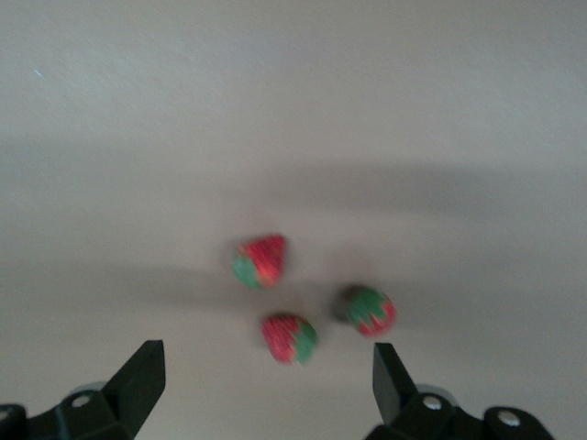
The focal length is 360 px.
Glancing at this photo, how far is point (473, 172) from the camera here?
0.756ft

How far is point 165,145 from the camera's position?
22.0 centimetres

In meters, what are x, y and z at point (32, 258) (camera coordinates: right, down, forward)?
(-0.177, 0.025, 0.237)

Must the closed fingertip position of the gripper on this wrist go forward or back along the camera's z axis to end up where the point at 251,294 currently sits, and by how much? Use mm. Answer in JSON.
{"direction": "forward", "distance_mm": 85}

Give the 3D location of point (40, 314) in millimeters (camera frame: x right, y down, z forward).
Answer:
(-180, 66, 248)

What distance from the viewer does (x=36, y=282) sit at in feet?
0.792

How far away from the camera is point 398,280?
24.9cm

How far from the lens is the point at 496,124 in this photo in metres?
0.222

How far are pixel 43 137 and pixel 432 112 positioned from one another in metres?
0.241

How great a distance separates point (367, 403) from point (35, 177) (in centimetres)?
28.4

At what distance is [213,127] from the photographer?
0.218m

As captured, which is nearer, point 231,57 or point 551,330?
point 231,57

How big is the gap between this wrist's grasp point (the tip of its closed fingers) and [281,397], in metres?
0.133

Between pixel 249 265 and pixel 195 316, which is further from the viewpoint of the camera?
pixel 195 316

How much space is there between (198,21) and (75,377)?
10.32 inches

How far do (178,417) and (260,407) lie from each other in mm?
65

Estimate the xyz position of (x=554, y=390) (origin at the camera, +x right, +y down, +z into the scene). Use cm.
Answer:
(20.4, 13.4, 27.7)

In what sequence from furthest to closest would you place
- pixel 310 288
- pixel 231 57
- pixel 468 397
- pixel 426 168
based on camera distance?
pixel 468 397 > pixel 310 288 > pixel 426 168 > pixel 231 57

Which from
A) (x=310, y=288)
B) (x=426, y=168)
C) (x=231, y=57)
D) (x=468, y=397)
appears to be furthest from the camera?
(x=468, y=397)

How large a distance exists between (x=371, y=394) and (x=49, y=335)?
242mm

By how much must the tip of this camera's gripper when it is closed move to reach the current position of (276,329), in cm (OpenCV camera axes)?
(-0.2, 1.4, 7.9)

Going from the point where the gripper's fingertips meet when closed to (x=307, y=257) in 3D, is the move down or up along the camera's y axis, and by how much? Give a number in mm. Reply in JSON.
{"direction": "up", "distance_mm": 35}

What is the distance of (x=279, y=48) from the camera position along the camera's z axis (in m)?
0.207

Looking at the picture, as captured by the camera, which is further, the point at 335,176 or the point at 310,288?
the point at 310,288

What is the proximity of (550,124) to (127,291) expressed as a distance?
11.84 inches

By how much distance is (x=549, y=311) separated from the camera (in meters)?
0.259

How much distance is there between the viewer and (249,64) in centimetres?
20.9
